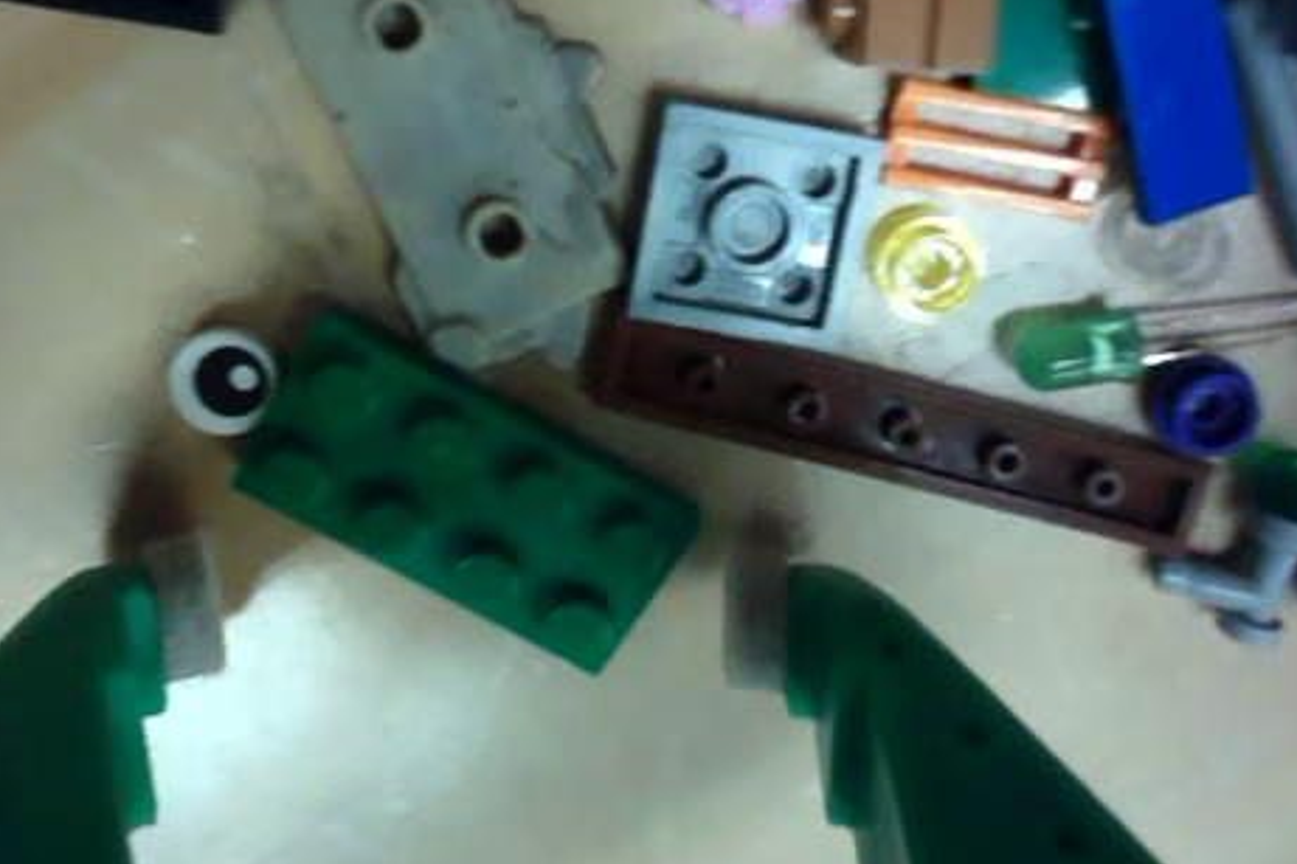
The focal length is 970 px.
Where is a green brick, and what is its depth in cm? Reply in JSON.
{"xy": [384, 448], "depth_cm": 8.2}
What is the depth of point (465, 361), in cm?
8.3
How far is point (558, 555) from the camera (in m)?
0.084
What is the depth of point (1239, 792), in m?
0.099
